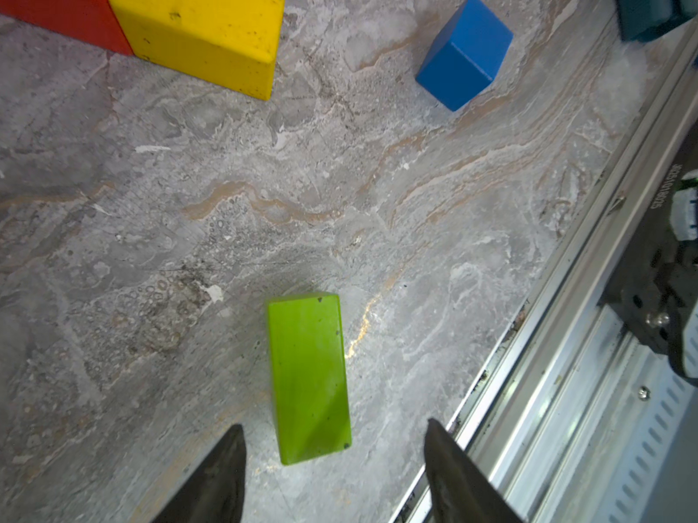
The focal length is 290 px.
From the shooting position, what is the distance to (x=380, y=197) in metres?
0.16

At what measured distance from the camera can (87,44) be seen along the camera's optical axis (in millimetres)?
119

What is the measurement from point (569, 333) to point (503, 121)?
0.14m

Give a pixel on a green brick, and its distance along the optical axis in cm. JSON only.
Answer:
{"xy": [309, 376], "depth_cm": 11.7}

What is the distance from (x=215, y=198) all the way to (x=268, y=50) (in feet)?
0.20

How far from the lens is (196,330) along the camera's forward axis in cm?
12.8

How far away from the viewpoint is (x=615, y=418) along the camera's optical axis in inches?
8.35

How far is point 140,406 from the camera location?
0.12 meters

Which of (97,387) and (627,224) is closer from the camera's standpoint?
(97,387)

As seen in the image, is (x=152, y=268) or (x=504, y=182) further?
(x=504, y=182)

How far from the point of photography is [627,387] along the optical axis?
0.22 metres

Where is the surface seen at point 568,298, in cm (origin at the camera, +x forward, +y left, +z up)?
(20.5, -14.7, -2.4)

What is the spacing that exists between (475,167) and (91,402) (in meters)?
0.22

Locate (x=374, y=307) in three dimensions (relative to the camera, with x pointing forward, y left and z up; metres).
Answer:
(0.156, -0.013, -0.023)

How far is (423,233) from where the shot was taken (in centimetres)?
16.8

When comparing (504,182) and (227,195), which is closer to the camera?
(227,195)

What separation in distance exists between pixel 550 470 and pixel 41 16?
13.37 inches

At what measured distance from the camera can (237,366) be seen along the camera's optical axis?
13.3 cm
